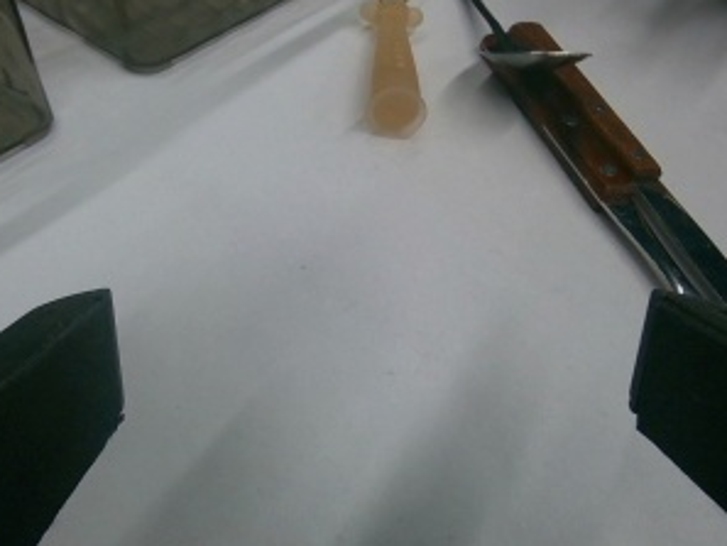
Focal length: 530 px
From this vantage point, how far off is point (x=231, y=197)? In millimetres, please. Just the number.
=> 166
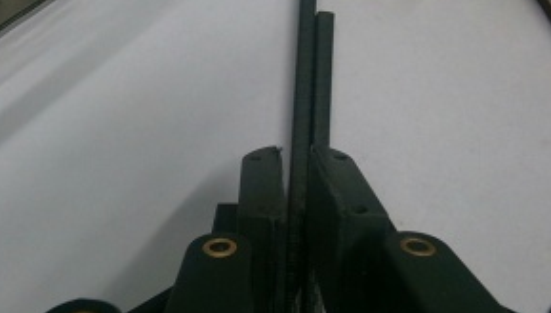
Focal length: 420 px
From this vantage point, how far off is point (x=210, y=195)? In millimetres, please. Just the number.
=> 118
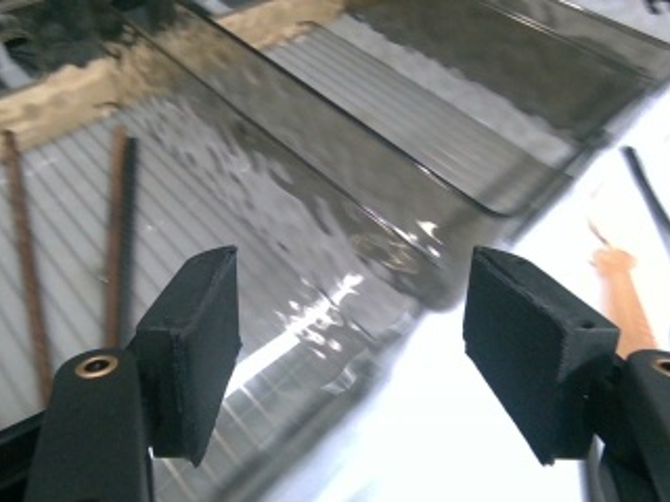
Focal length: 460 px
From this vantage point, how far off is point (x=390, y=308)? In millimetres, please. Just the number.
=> 231
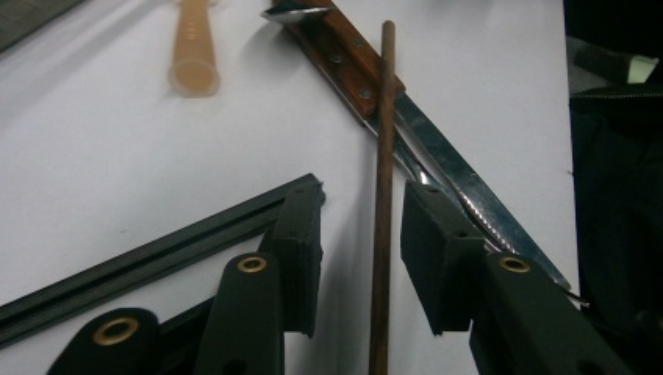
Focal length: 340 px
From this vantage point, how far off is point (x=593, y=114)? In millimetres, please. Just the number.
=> 303
